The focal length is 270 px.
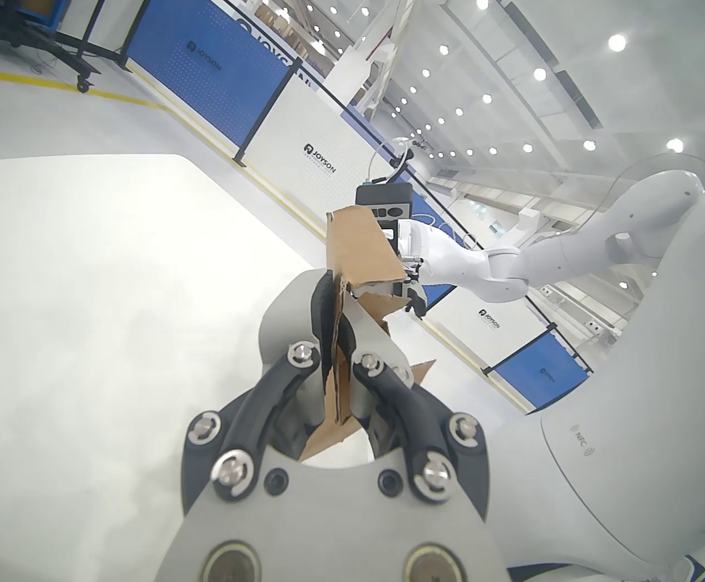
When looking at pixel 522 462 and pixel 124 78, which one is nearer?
pixel 522 462

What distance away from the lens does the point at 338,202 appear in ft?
10.01

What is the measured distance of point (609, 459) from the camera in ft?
0.91

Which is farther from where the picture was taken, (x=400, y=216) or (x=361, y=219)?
(x=400, y=216)

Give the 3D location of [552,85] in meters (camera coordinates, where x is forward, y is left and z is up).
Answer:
(4.051, -3.135, 3.198)

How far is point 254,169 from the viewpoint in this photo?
114.74 inches

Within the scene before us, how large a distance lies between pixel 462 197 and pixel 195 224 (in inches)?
276.25

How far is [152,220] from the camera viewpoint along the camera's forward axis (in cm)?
37.5

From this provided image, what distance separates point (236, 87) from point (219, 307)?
3150 millimetres

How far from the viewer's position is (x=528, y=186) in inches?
235.07

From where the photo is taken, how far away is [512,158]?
6.12 metres

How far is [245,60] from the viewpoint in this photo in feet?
7.97

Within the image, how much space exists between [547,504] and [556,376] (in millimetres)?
4048

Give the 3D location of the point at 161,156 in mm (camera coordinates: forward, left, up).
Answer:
(519, 399, 282)

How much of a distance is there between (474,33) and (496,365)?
17.624 ft

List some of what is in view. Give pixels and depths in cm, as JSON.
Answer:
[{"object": "carton", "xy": [355, 253], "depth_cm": 11.3}]

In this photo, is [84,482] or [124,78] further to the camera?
[124,78]

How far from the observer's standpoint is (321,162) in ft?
9.35
